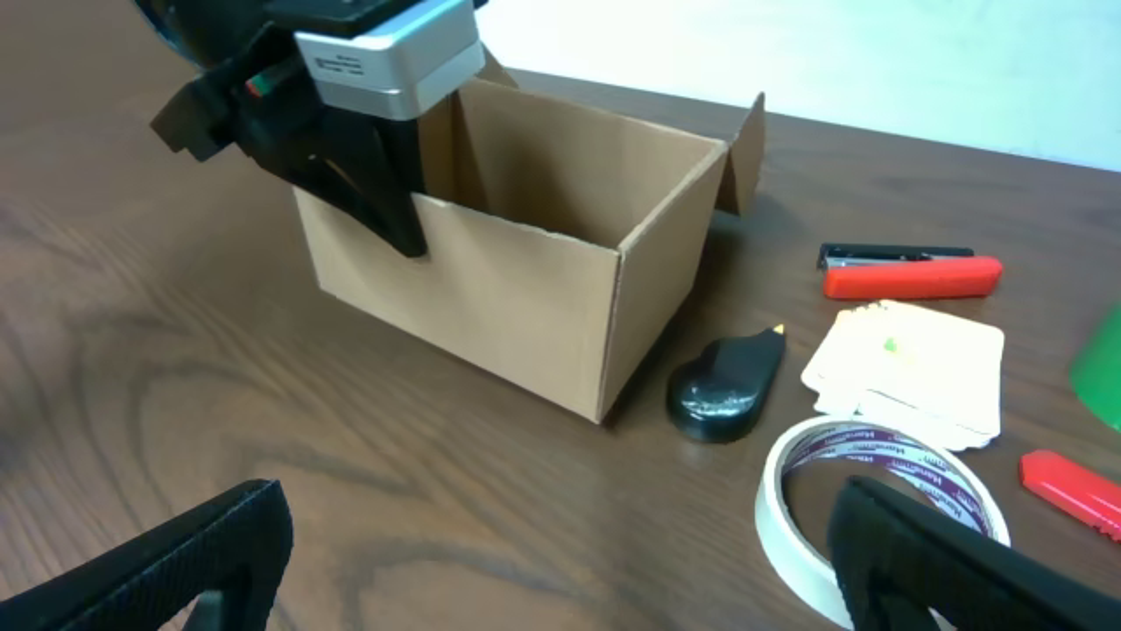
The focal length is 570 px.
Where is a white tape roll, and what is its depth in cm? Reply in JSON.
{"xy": [827, 437], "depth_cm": 26.0}
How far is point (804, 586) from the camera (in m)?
0.220
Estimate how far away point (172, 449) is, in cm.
30.1
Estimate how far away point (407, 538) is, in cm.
25.4
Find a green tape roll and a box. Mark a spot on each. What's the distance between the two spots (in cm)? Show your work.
Green tape roll: pixel (1095, 370), depth ~ 28.5 cm
Box: pixel (566, 204), depth ~ 36.2 cm
Offset across the image ~ 28.3 cm
Depth offset = 36.2 - 28.5 = 7.7 cm
Straight-line distance = sqrt(offset across the image**2 + depth offset**2) = sqrt(28.3**2 + 7.7**2) = 29.3 cm
